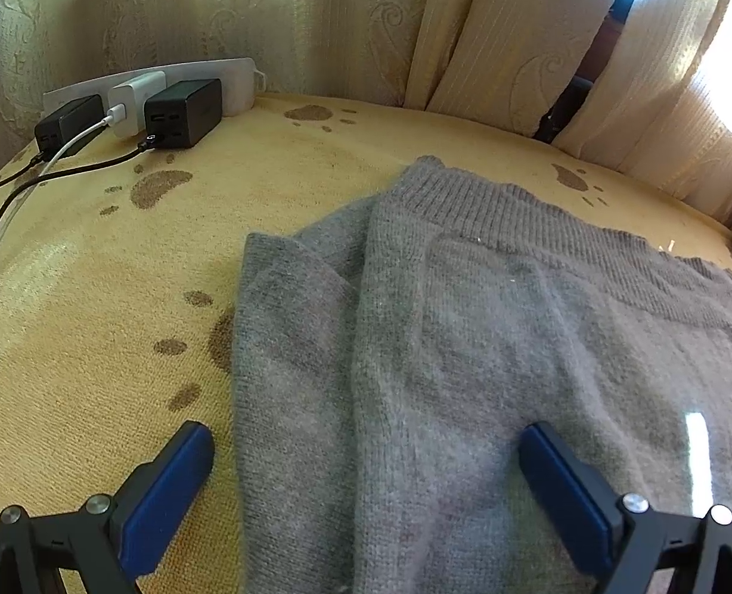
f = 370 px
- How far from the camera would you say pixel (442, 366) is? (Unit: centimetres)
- About 11.7 cm.
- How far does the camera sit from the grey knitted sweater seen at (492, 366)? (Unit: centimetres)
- About 11.9 cm.
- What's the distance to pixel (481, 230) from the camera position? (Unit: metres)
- About 0.178 m.
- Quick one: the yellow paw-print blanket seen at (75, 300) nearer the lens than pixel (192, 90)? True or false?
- True.
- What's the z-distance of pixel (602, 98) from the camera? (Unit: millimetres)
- About 245 mm.
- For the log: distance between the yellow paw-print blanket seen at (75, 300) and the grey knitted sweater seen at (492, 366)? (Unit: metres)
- About 0.186 m.
